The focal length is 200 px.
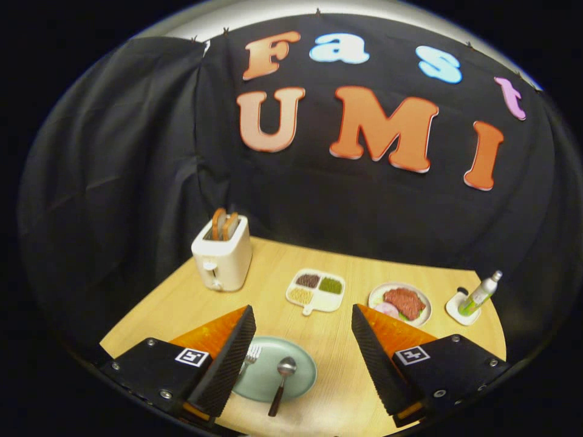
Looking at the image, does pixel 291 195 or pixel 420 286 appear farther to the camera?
pixel 291 195

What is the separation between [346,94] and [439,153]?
1.330 feet

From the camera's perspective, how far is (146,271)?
31.18 inches

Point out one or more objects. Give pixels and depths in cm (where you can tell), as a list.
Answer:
- bottle [478,294]
- toaster [221,258]: 46.9 cm
- table [336,364]: 31.5 cm
- fork [251,356]
- pale green plate [299,371]: 29.3 cm
- meat plate [400,304]: 45.4 cm

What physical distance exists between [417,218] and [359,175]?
29.4cm

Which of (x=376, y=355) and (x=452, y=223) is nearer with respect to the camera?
(x=376, y=355)

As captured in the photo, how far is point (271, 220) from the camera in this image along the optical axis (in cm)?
92.4

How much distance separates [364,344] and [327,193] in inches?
27.61

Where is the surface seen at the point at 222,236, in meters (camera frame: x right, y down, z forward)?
(-0.195, 0.056, 0.538)

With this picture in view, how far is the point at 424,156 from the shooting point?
55.0cm

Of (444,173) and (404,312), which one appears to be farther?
(444,173)

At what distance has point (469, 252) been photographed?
597 millimetres

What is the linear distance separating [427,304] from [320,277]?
363 mm

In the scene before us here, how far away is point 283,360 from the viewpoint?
0.315m

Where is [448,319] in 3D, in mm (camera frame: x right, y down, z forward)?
(468, 347, 378)

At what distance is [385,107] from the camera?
52.7 cm

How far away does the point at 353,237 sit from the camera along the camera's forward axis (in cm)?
79.3

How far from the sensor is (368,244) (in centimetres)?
78.0
